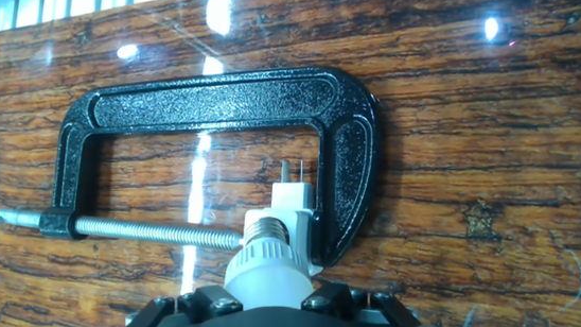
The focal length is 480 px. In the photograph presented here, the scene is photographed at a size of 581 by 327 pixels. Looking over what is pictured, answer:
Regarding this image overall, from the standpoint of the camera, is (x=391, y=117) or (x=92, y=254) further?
(x=92, y=254)

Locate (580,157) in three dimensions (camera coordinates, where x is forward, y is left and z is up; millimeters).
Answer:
(279, -166, 3)

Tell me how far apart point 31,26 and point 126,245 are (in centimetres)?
25.7

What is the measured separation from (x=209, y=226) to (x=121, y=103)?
13.4cm

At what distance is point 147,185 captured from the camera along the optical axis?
1.336 feet

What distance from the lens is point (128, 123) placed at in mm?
403

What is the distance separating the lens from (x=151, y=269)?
0.398m

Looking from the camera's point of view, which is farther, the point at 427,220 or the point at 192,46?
the point at 192,46

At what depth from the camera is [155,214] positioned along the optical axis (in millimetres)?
401

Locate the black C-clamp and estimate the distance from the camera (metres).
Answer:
(216, 105), 0.367 metres

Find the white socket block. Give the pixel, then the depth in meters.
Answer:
(294, 218), 0.301 meters

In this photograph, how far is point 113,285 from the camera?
413mm

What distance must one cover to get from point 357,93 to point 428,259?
4.60 inches

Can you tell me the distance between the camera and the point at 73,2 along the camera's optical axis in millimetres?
465

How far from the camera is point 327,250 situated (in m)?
0.314

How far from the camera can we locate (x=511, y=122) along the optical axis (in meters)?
0.295

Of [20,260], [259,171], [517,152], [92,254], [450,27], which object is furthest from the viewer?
[20,260]

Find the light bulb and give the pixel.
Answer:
(268, 272)

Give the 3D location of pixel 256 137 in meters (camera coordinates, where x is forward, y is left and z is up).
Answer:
(0.368, 0.027, 0.020)

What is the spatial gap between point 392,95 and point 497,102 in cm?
6.5
